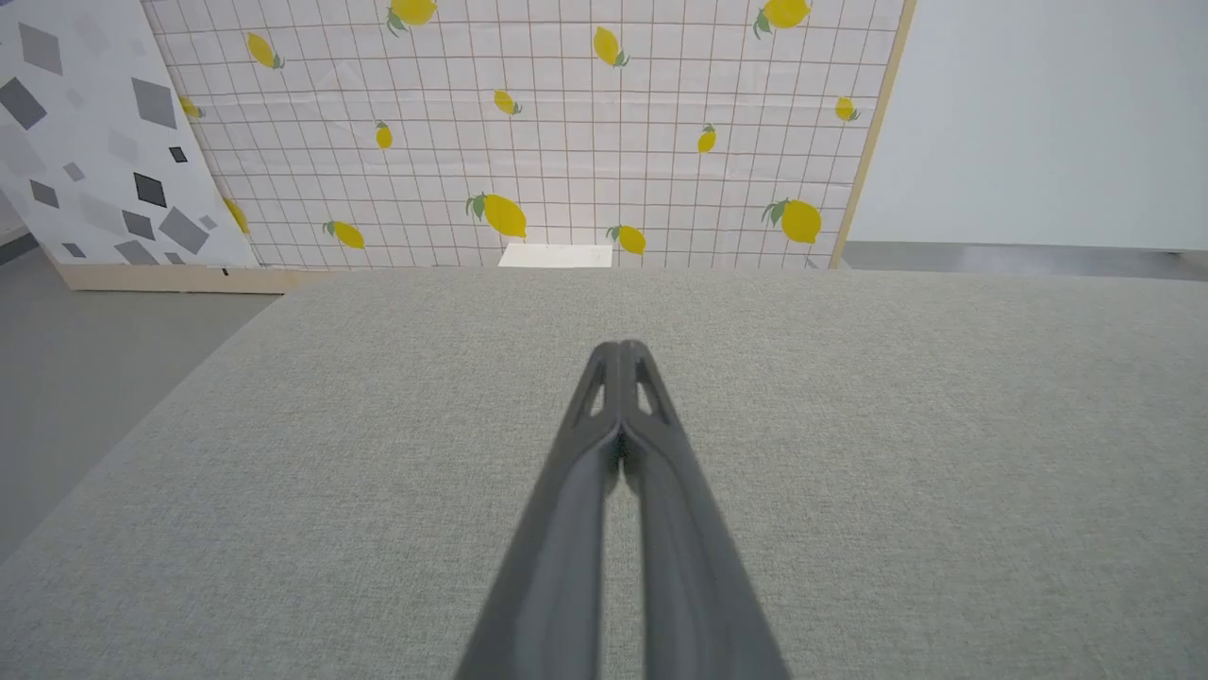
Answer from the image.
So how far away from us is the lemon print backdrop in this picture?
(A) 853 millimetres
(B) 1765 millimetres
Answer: A
